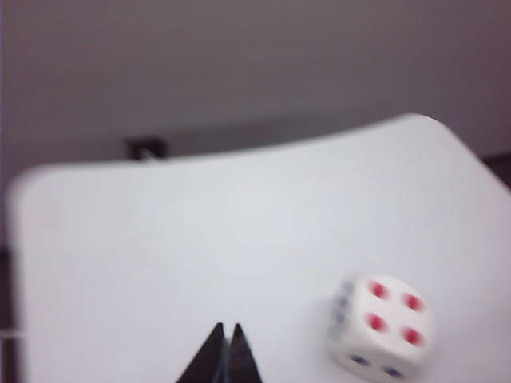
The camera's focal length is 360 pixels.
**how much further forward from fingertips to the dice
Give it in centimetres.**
approx. 16.8 cm

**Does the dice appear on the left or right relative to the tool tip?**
right

